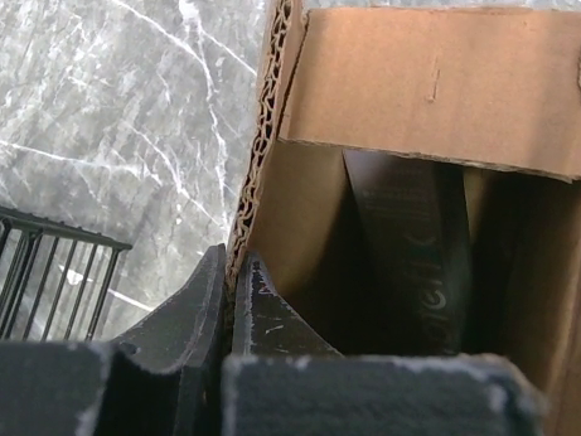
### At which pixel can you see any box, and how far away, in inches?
x=436, y=86, 5.6 inches

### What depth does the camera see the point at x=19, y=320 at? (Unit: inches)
14.3 inches.

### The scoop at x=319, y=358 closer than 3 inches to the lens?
No scoop in view, so I can't say.

